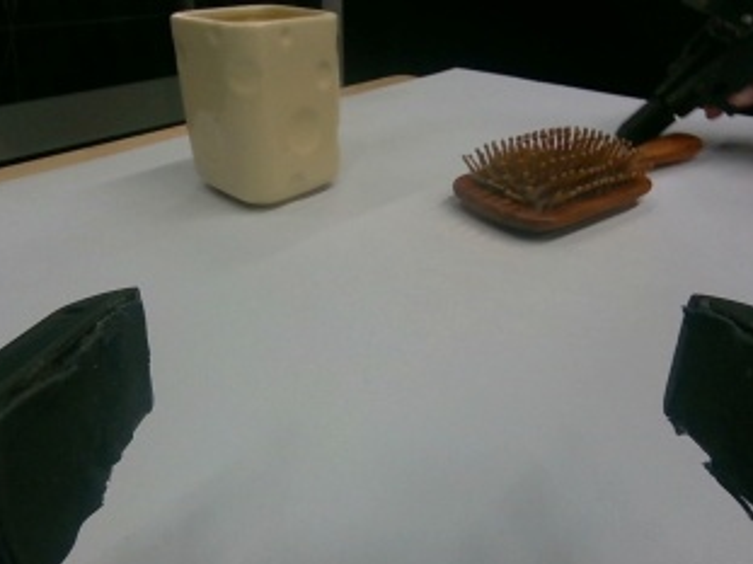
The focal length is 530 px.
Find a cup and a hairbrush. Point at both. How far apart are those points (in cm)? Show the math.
Cup: pixel (257, 49), depth: about 29.0 cm
Hairbrush: pixel (555, 175), depth: about 31.8 cm
Offset across the image: about 18.6 cm
Depth offset = 31.8 - 29.0 = 2.8 cm
Total distance = sqrt(offset across the image^2 + depth offset^2) = sqrt(18.6^2 + 2.8^2) = 18.8 cm
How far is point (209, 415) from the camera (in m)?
0.198
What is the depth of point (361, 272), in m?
0.284
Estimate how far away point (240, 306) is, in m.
0.257
